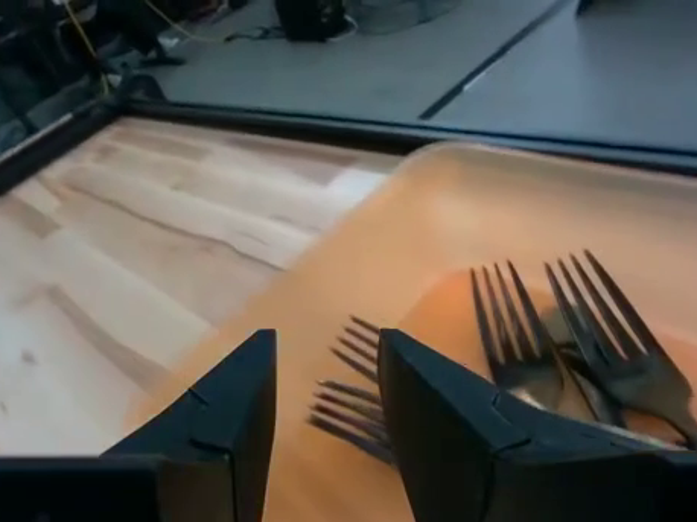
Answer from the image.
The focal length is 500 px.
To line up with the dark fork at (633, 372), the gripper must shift right.
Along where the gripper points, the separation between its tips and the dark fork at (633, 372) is 58 mm.
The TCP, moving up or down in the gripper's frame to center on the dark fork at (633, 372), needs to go 41 mm down.
